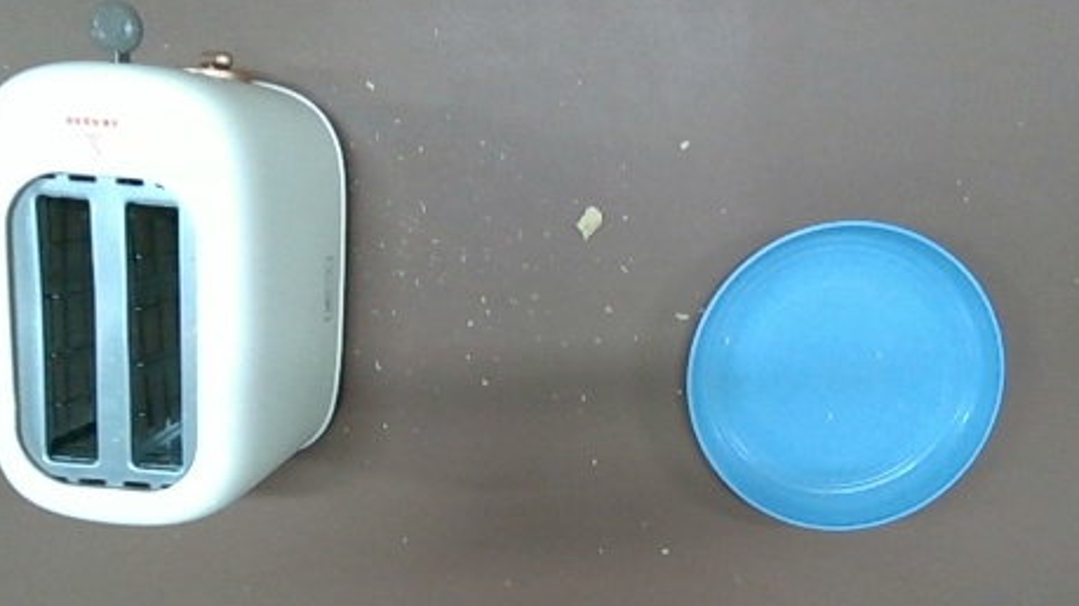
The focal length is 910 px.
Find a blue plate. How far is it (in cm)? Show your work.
Location: (845, 376)
Endpoints: (689, 375), (1002, 375)
Apparent span = 1002 − 689 = 313 px
Actual span ≈ 19.6 cm
Distance from the camera = focal length × actual span ÷ apparent span = 910 × 19.6 ÷ 313 = 57.0 cm
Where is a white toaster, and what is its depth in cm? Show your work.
Location: (156, 290)
Endpoints: (145, 523), (158, 70)
Apparent span = √((158 − 145)² + (523 − 70)²) = 453 px
Actual span ≈ 21.5 cm
Distance from the camera = focal length × actual span ÷ apparent span = 910 × 21.5 ÷ 453 = 43.2 cm
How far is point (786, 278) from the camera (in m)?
0.57
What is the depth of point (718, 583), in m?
0.62
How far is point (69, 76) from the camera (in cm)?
40.6
